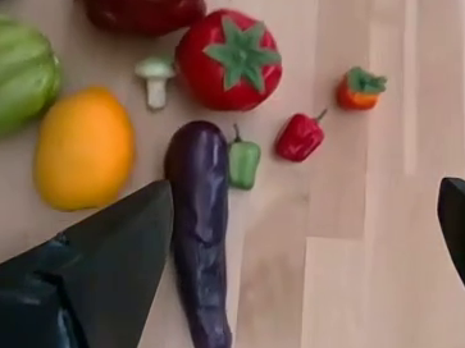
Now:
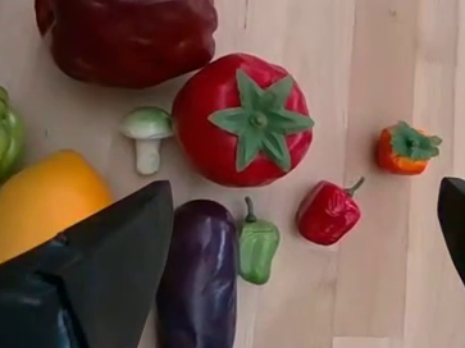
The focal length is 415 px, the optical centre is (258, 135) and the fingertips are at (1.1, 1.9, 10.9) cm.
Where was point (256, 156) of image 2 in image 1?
[239, 81]
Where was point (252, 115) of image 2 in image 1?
[235, 51]
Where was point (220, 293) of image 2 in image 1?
[216, 184]
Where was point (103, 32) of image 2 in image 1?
out of view
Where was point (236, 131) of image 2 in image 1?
[223, 62]
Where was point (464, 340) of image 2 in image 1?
[413, 242]
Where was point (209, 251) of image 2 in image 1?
[206, 154]
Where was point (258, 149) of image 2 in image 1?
[240, 76]
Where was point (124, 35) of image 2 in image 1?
out of view
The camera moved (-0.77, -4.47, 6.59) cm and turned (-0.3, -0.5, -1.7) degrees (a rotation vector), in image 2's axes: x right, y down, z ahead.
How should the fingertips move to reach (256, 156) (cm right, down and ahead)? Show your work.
Same point in image 1: (239, 81)
Lens distortion: small
Without the rotation = (239, 81) rotated by (0.3, 0.5, 1.7) degrees = (244, 78)
Disparity in y = 78 - 156 = -78 px
Pixels from centre = 78 - 135 = -57 px
Depth = (focal length * move down - pixels from centre * move ahead) / disparity = (415 * (-4.47) - (-57) * 6.59) / (-78) = (-1855.05 - (-375.63)) / (-78) = -1479.42 / (-78) = 19.0 cm
Right of the camera = (x - centre x) * depth / focal length = (256 - 258) * 19.0 / 415 = -0.1 cm
Down from the camera = (y - centre y) * depth / focal length = (156 - 135) * 19.0 / 415 = 1.0 cm
Offset = (right, down, depth) - fingertips = (-0.1, 1.0, 19.0) - (1.1, 1.9, 10.9) = (-1.2, -0.9, 8.1) cm
Between the fingers? no
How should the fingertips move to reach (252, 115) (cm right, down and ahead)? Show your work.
Same point in image 1: (235, 51)
Lens distortion: small
Without the rotation = (235, 51) rotated by (0.3, 0.5, 1.7) degrees = (241, 48)
Disparity in y = 48 - 115 = -67 px
Pixels from centre = 48 - 135 = -87 px
Depth = (focal length * move down - pixels from centre * move ahead) / disparity = (415 * (-4.47) - (-87) * 6.59) / (-67) = (-1855.05 - (-573.33)) / (-67) = -1281.72 / (-67) = 19.1 cm
Right of the camera = (x - centre x) * depth / focal length = (252 - 258) * 19.1 / 415 = -0.3 cm
Down from the camera = (y - centre y) * depth / focal length = (115 - 135) * 19.1 / 415 = -0.9 cm
Offset = (right, down, depth) - fingertips = (-0.3, -0.9, 19.1) - (1.1, 1.9, 10.9) = (-1.4, -2.8, 8.2) cm
Between the fingers? no
